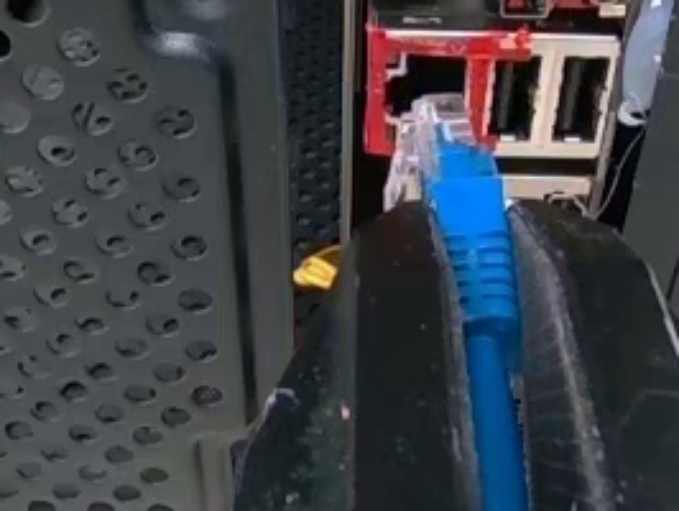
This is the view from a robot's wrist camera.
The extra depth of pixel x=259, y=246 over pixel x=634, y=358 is 3 inches.
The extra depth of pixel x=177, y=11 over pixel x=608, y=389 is 2 inches.
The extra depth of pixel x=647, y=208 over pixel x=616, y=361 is 3 inches.
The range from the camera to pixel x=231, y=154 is 5 inches.
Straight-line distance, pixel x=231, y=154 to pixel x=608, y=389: 3 inches.
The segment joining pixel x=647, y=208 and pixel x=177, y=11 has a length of 3 inches.
